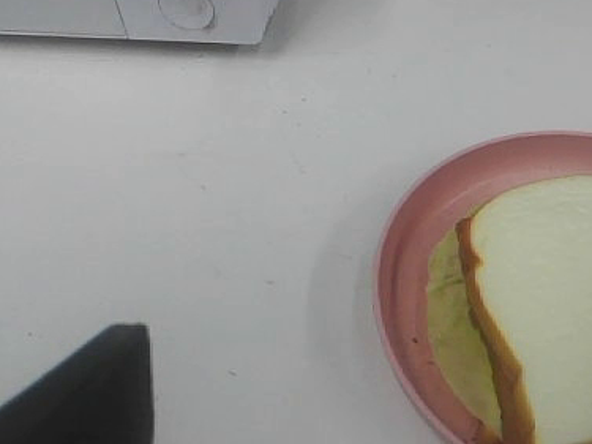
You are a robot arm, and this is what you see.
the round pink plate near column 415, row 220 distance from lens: 41.9 cm.
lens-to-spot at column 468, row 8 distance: 56.3 cm.
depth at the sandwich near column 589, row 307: 34.0 cm.
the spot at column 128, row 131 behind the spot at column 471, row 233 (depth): 14.2 cm.
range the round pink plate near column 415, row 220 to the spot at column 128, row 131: 20.3 cm.
